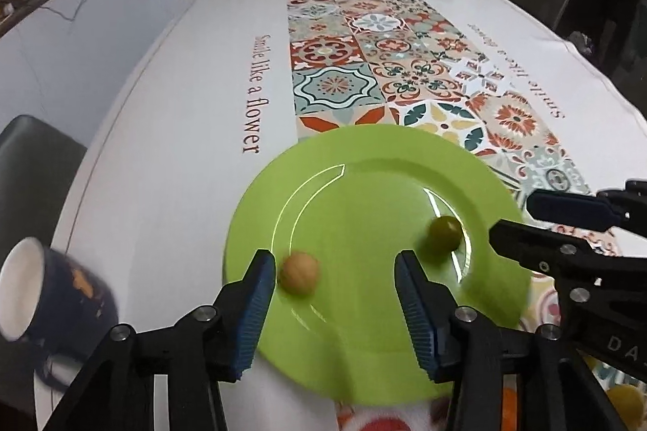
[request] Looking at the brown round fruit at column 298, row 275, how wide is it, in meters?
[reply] Probably around 0.025m.
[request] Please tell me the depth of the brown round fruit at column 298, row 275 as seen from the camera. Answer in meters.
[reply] Close to 0.180m.
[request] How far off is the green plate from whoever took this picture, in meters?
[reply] 0.238m from the camera.
